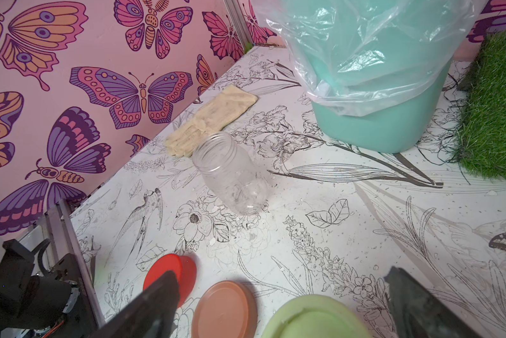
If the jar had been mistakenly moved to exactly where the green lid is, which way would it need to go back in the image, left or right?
left
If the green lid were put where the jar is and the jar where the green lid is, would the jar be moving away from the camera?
no
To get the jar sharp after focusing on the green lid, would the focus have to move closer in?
no
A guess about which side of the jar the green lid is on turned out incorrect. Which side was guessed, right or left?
left
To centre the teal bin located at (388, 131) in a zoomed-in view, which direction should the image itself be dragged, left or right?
left
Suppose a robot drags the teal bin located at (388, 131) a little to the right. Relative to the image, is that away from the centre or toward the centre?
away from the centre
